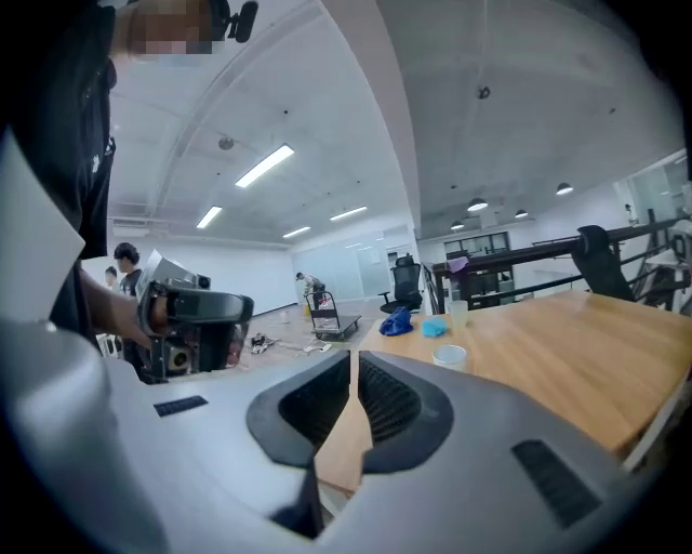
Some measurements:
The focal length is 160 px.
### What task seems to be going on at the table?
A gripper seems to be getting ready to pick up or tidy items on the wooden table.

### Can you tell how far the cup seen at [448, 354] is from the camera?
around 0.32 m

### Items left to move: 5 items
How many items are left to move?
There are 5 items left to move.

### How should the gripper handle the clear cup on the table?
Grip it gently by the sides and keep it upright so it doesn't tip or crack.

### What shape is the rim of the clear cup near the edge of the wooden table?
Round

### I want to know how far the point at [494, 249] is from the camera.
around 4.99 m

